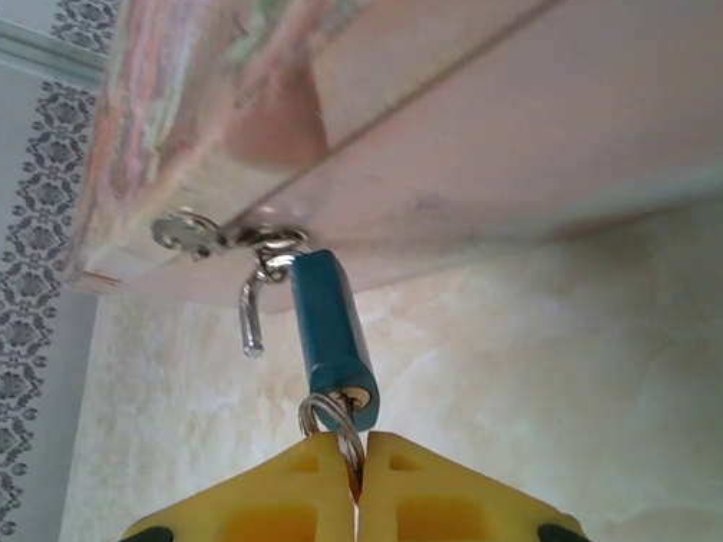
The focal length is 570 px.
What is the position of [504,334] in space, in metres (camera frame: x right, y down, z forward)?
(0.035, 0.016, 0.142)

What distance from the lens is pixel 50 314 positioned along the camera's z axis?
0.67 metres

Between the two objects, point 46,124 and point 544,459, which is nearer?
point 544,459

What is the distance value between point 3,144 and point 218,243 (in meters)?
0.71

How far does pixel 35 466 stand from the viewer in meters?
0.63

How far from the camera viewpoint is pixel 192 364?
0.33m

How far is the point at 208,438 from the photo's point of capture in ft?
0.95

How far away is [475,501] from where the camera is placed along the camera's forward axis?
71 millimetres

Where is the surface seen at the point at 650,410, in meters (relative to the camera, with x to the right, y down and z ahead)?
(0.055, 0.027, 0.109)

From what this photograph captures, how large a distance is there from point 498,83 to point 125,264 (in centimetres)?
12.4

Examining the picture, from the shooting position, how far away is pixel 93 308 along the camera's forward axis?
0.70 m

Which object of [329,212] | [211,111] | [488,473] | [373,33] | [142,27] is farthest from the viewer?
[142,27]

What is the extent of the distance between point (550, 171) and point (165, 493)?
0.31 meters

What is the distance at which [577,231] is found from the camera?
4.91 inches

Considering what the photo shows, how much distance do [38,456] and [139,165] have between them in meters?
0.64

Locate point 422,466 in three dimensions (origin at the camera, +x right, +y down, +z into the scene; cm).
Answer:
(0.8, 2.7, 8.0)

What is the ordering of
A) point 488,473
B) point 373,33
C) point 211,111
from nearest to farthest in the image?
point 373,33, point 211,111, point 488,473

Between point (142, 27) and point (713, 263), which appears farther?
point (142, 27)

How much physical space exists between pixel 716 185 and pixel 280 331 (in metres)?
0.18

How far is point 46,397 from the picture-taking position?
2.136 feet

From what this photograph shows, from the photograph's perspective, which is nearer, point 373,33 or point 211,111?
point 373,33

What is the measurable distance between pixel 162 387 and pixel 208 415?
92 mm

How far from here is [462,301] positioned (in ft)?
0.51
